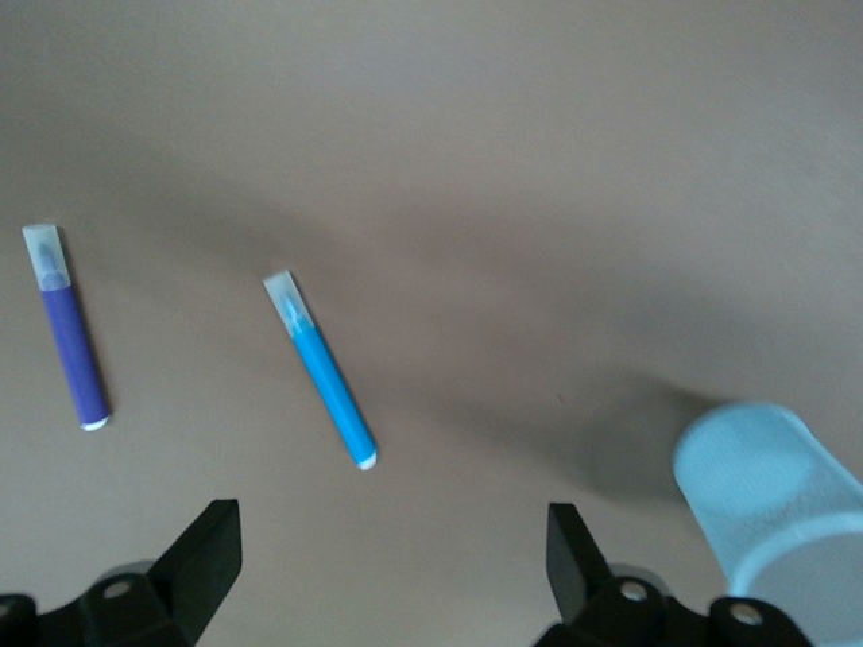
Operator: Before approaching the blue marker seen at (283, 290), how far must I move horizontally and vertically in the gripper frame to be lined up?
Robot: 7.3 cm to the left and 6.4 cm up
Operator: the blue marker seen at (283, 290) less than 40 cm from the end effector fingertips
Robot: yes
